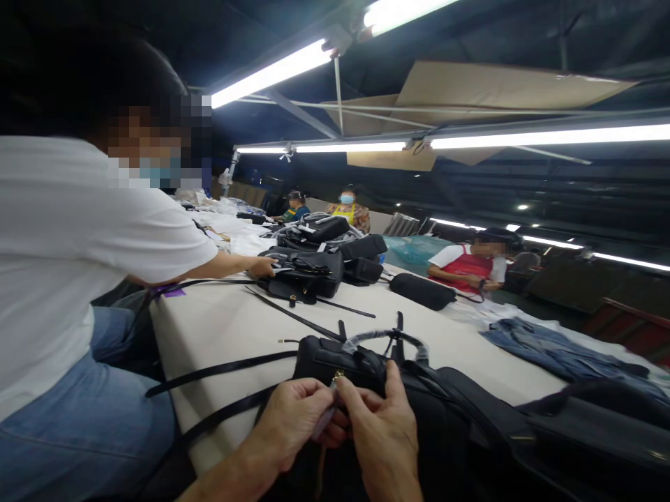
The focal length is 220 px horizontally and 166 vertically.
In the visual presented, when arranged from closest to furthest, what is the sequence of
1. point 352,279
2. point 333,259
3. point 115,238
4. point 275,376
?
point 115,238 < point 275,376 < point 333,259 < point 352,279

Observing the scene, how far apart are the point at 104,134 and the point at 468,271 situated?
6.779ft

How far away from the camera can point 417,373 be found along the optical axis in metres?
0.35

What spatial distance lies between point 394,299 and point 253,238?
2.718 feet

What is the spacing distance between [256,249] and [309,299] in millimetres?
468

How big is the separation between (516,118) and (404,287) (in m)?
1.13

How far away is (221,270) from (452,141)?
158.5 cm

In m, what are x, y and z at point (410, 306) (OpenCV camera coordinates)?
(0.321, 0.327, 1.061)

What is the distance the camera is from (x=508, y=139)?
1396 millimetres

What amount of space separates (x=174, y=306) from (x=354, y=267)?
0.75 meters

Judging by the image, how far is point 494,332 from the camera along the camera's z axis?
1030 millimetres

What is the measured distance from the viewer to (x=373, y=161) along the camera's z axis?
1.92m

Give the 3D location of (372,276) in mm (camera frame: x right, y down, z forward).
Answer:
(190, 181, 1230)

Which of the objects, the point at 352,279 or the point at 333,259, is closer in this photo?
the point at 333,259

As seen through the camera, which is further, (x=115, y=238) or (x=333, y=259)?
(x=333, y=259)

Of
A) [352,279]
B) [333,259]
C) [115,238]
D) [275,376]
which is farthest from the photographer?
[352,279]

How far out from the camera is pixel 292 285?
84.4 centimetres

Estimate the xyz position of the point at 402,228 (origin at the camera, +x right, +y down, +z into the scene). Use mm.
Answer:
(936, -429, 3424)

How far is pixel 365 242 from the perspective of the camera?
4.100ft

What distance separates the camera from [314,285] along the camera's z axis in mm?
798

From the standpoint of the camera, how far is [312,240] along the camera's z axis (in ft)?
4.27

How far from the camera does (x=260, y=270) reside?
75.6 cm

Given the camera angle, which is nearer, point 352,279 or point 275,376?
point 275,376
